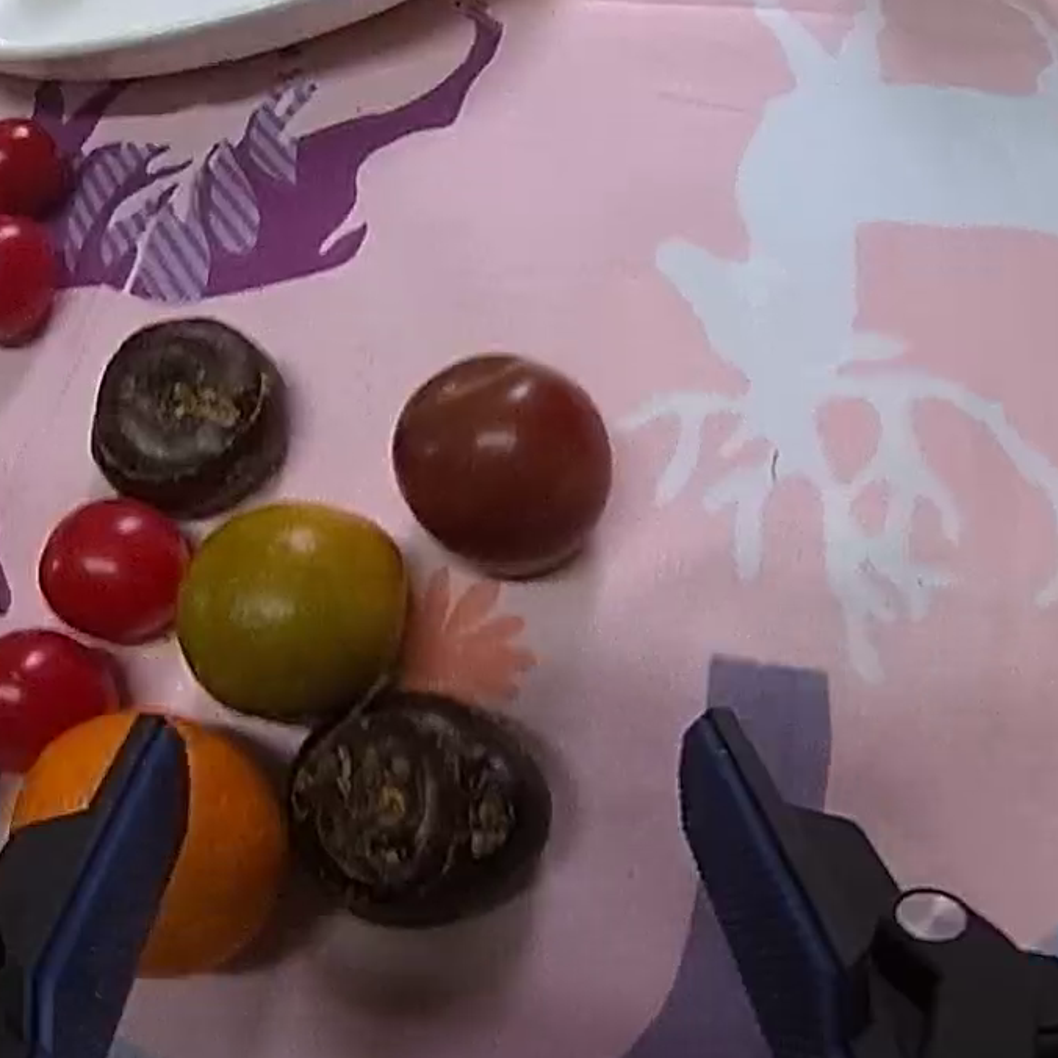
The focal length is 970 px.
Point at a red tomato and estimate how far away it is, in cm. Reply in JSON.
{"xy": [108, 568], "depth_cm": 17.6}
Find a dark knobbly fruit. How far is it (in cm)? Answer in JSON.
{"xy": [413, 802], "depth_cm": 14.8}
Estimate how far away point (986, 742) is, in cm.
15.5
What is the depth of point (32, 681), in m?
0.160
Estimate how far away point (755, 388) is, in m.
0.196
